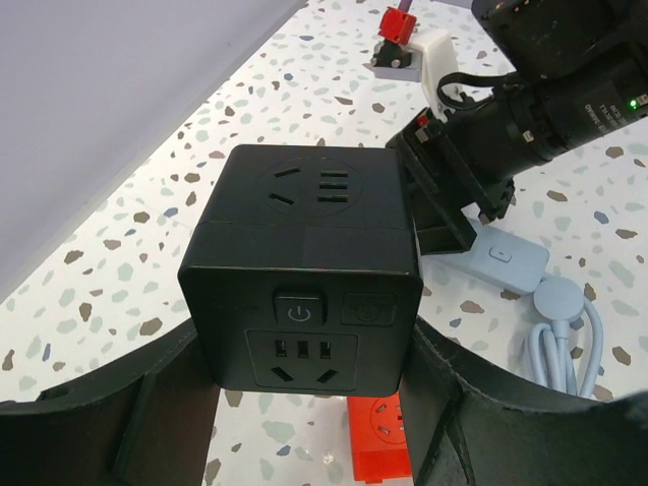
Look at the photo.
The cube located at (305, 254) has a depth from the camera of 93 mm.
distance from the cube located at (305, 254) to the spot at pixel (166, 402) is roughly 46 mm
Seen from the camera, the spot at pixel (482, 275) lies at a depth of 346 mm.
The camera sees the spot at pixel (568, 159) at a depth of 432 mm.
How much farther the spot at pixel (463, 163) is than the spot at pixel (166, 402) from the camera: 184 mm.
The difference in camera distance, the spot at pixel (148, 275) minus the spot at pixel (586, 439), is 353 mm.
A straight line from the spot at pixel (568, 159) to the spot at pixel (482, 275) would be 198 mm long.
